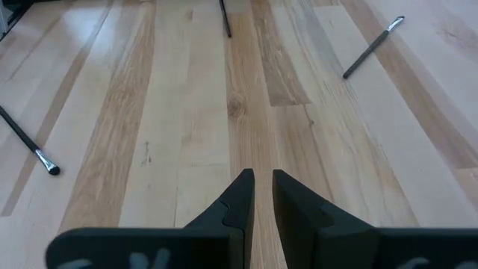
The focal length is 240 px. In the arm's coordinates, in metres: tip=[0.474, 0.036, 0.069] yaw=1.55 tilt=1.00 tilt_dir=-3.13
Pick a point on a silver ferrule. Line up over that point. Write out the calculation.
Silver ferrule: at (399, 19)
Spot straight below the gripper: (258, 229)
Offset right in the image ≈ 0.194 m
Offset up in the image ≈ 0.259 m
Image right, in the arm's axes = (cos(yaw), sin(yaw)) = (cos(1.55), sin(1.55)) = (0.021, 1.000)
Image up, in the arm's axes = (-sin(yaw), cos(yaw)) = (-1.000, 0.021)
Move = offset right * image right + offset up * image up = 0.194 * (0.021, 1.000) + 0.259 * (-1.000, 0.021) = (-0.255, 0.199) m
Target = tip + move = (0.474, 0.036) + (-0.255, 0.199) = (0.219, 0.235) m
Length of the move = sqrt((-0.255)^2 + 0.199^2) = 0.323 m
Lined up already (within 0.02 m)? 0.323 >= 0.02, so no
